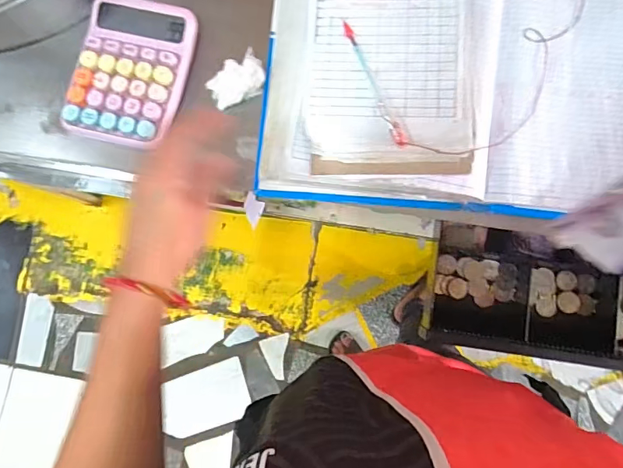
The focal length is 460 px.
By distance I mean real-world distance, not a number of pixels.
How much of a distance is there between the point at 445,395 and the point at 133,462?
9.32 inches

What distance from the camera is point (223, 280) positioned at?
1.385m

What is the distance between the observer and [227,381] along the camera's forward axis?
133.2 centimetres

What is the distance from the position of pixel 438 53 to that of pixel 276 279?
1037mm

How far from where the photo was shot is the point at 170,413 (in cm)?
127.7

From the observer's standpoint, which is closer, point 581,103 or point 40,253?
point 581,103

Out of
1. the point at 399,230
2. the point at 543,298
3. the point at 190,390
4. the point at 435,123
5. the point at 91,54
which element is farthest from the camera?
the point at 190,390

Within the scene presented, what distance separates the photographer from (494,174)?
43.0 centimetres

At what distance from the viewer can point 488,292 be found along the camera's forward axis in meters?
0.554

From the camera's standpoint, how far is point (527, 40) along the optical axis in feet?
1.449

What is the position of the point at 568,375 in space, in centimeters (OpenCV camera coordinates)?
(74.8, 41.0, 128.1)

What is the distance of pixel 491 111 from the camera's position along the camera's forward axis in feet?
1.420

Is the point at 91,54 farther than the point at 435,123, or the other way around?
the point at 91,54

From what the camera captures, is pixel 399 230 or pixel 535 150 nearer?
pixel 535 150

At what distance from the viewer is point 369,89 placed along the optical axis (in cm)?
42.3

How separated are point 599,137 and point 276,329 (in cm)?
108.6

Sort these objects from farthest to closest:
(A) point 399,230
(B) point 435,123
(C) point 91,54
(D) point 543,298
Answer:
(A) point 399,230 → (D) point 543,298 → (C) point 91,54 → (B) point 435,123

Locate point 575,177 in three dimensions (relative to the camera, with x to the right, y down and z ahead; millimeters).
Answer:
(258, -55, 426)

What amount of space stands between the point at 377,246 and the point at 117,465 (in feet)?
3.448

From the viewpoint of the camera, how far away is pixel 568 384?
4.183ft

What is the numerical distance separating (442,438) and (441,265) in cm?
33.5

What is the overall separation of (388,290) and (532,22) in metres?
0.953

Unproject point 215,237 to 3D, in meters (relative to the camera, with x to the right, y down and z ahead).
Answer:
(-0.280, 0.007, 1.380)
